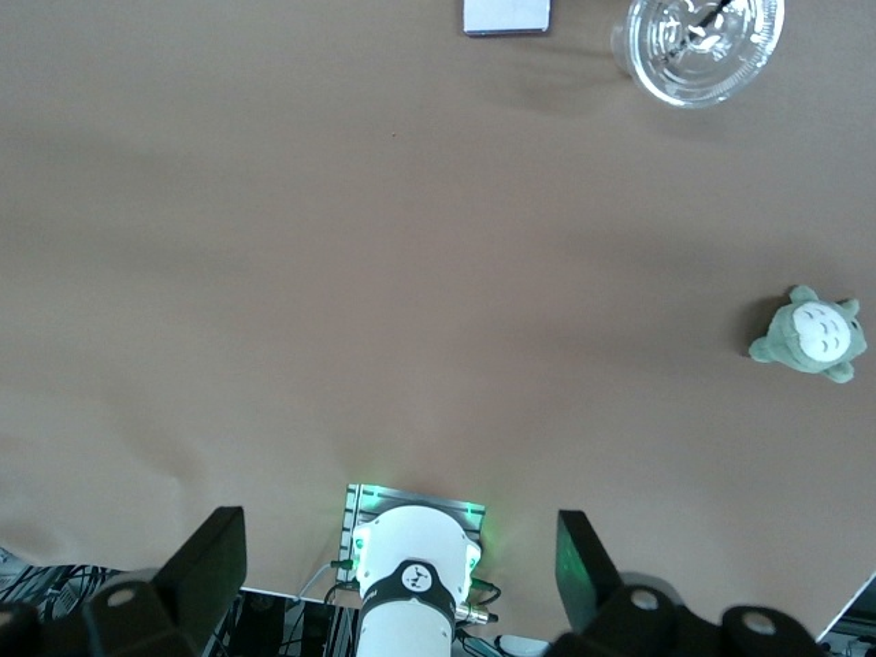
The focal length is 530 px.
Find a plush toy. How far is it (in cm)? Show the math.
Pixel: (813, 336)
Edges: (801, 371), (821, 300)
Size in pixels = √((821 - 801)² + (371 - 300)²) = 74 px
Real size ≈ 7.6 cm
Depth = focal length × real size / size in pixels = 530 × 7.6 / 74 = 54.4 cm
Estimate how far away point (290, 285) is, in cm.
60.8
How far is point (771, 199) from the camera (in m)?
0.535
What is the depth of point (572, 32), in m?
0.479
